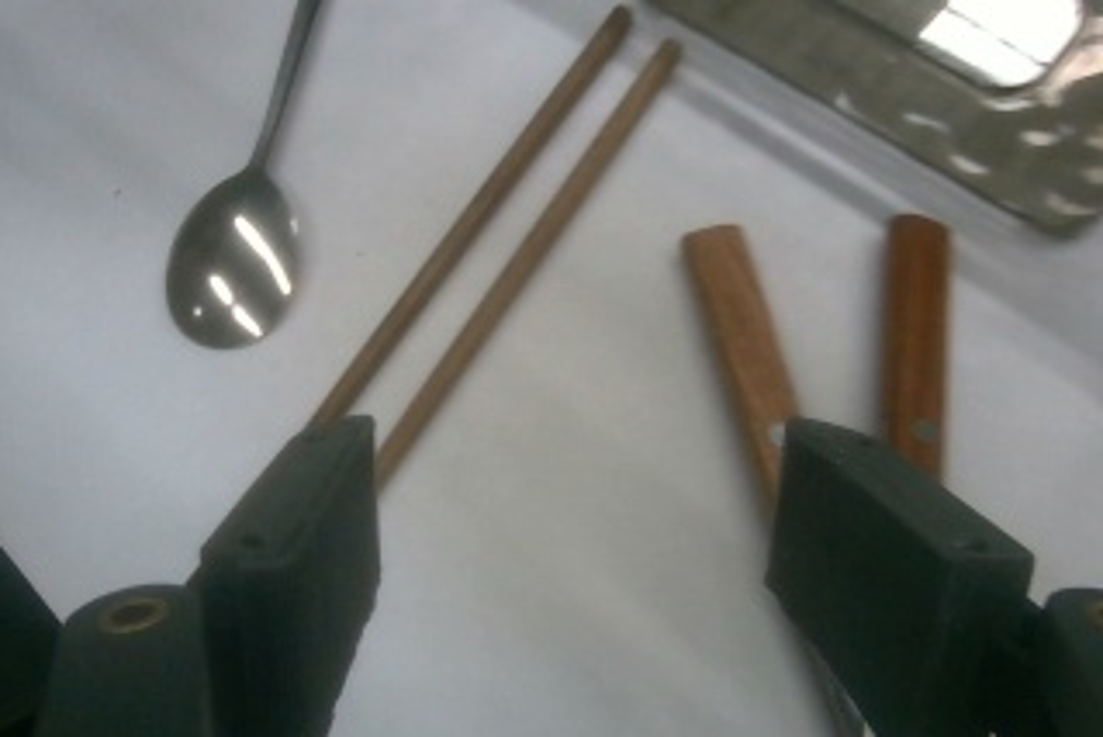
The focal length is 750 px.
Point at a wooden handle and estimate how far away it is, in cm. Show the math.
Position in the image: (720, 261)
Edge pixels: (724, 370), (780, 353)
Span in pixels = √((780 - 724)² + (370 - 353)²) = 59 px
True span ≈ 1.4 cm
Depth = focal length · true span / span in pixels = 750 · 1.4 / 59 = 17.8 cm
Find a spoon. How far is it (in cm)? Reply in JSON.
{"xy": [229, 264], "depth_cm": 21.2}
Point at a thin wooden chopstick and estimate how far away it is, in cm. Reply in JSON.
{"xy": [582, 74], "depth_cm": 22.5}
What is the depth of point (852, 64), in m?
0.210
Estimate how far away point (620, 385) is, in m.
0.194
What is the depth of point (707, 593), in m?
0.175
